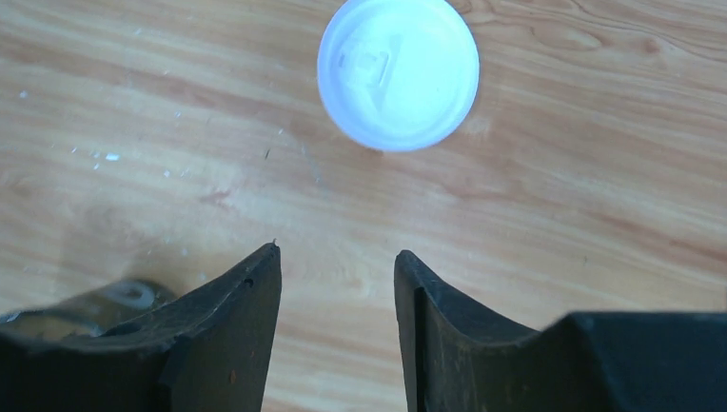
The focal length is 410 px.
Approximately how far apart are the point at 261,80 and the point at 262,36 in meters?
0.027

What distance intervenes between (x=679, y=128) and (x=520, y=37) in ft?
0.392

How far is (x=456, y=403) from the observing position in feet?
0.192

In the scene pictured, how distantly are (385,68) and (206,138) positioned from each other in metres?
0.125

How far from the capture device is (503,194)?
0.891 ft

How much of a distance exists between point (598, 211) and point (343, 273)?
0.174 metres

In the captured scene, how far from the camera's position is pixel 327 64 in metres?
0.231

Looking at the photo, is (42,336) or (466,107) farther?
(466,107)

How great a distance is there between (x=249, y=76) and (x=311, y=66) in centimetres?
4.1

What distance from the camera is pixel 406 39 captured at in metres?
0.237

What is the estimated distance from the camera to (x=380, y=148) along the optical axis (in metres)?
0.246

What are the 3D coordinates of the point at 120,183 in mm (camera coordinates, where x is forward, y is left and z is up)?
(271, 165, 16)

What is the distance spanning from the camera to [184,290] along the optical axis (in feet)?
0.925

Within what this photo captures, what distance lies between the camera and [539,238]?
0.905 ft

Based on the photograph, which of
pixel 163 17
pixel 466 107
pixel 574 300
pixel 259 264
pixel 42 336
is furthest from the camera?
pixel 574 300

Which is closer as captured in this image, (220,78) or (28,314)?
(28,314)

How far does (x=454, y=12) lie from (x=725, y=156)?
0.663ft

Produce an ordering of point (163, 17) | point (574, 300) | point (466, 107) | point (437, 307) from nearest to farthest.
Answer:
point (437, 307) < point (466, 107) < point (163, 17) < point (574, 300)

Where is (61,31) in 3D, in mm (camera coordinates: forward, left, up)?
(257, 196, 113)

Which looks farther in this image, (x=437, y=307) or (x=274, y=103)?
(x=274, y=103)

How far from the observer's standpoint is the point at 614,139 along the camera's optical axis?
0.266m

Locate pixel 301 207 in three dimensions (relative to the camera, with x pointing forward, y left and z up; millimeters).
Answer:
(273, 42, -1)

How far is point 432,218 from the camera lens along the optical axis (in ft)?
0.899
